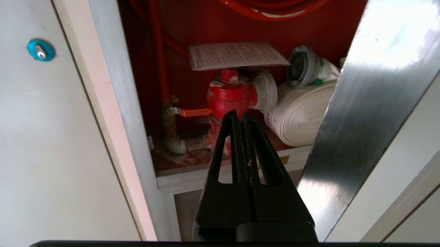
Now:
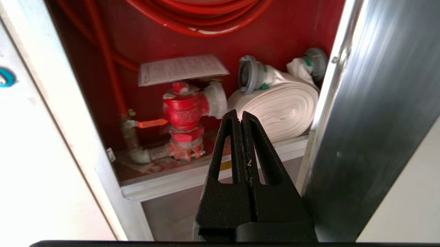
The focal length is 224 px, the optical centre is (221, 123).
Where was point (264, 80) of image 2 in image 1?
[319, 75]
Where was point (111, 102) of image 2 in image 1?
[152, 86]
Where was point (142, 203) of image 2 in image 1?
[175, 195]
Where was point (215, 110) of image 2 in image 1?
[263, 104]
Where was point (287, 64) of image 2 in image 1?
[340, 59]
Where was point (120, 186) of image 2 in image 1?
[156, 176]
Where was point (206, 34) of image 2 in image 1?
[269, 17]
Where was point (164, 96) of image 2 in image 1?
[211, 84]
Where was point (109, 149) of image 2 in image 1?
[149, 137]
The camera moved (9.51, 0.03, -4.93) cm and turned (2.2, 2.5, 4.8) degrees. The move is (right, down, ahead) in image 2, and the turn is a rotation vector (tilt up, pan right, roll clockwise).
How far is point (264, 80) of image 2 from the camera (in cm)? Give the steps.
In image 1: (319, 75)
Lens distortion: small
Corrected for the turn = (319, 75) rotated by (-2.2, -2.5, -4.8) degrees = (303, 77)
Disparity in x = 303 - 264 = 39 px
Pixels from centre = 303 - 221 = 82 px
Depth = (focal length * move right - pixels from centre * move ahead) / disparity = (224 * 9.51 - 82 * (-4.93)) / 39 = (2130.24 - (-404.26)) / 39 = 2534.5 / 39 = 65.0 cm
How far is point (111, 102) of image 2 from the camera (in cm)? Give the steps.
In image 1: (152, 86)
Lens distortion: small
Corrected for the turn = (152, 86) rotated by (-2.2, -2.5, -4.8) degrees = (139, 101)
Disparity in x = 139 - 111 = 28 px
Pixels from centre = 139 - 221 = -82 px
Depth = (focal length * move right - pixels from centre * move ahead) / disparity = (224 * 9.51 - (-82) * (-4.93)) / 28 = (2130.24 - 404.26) / 28 = 1725.98 / 28 = 61.6 cm
